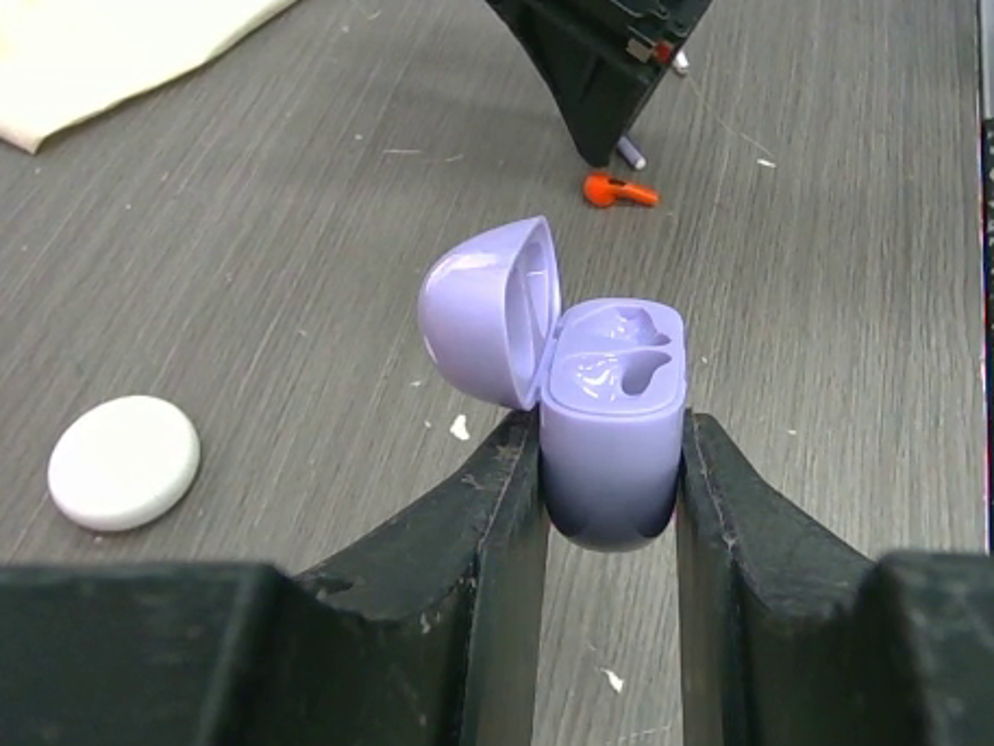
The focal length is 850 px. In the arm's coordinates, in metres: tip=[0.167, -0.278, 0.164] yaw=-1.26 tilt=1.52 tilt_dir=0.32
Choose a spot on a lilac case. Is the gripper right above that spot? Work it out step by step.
Lilac case: at (601, 366)
Going straight down, the gripper lands at: (605, 424)
Gap right in the image ~ 0.001 m
Gap up in the image ~ -0.009 m (measured in the arm's xy plane; from this camera angle, the point appears above the landing spot)
Image right, in the arm's axes = (cos(yaw), sin(yaw)) = (cos(-1.26), sin(-1.26)) = (0.306, -0.952)
Image up, in the arm's axes = (-sin(yaw), cos(yaw)) = (0.952, 0.306)
Move = gap right * image right + gap up * image up = 0.001 * (0.306, -0.952) + (-0.009) * (0.952, 0.306) = (-0.008, -0.004) m
Target = tip + move = (0.167, -0.278) + (-0.008, -0.004) = (0.159, -0.282) m
Distance to move = sqrt((-0.008)**2 + (-0.004)**2) = 0.009 m
Lined up (within 0.02 m)? 0.009 < 0.02, so yes
